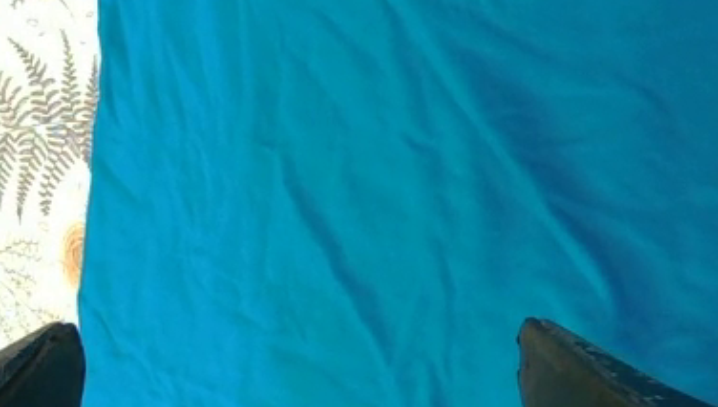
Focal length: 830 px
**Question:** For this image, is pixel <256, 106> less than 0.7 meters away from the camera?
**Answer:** yes

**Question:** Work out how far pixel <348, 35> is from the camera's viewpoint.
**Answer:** 0.334 meters

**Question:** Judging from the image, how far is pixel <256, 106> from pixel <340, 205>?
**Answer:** 0.059 meters

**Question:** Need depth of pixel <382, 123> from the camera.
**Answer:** 0.330 meters

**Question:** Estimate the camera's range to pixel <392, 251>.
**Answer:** 0.333 meters

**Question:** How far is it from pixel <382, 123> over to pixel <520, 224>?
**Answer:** 0.068 meters

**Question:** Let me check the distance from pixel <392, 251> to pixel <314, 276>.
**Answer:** 0.040 meters

